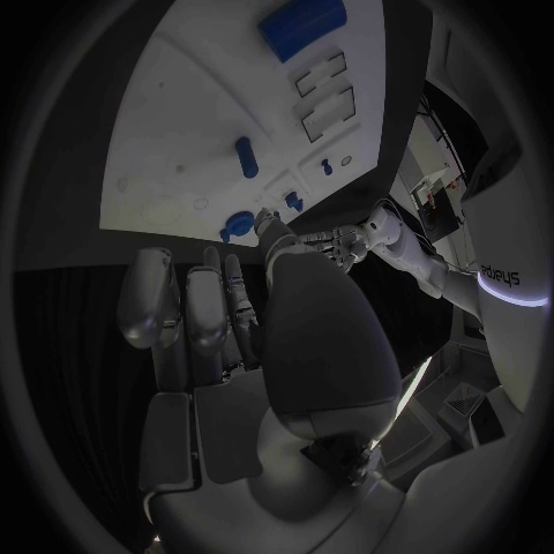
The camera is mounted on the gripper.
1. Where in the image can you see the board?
x=197, y=151
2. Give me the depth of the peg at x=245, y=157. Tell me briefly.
Looks like 13.7 cm.
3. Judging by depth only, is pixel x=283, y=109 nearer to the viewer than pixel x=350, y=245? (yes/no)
yes
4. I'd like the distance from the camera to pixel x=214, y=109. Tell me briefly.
Around 10.1 cm.
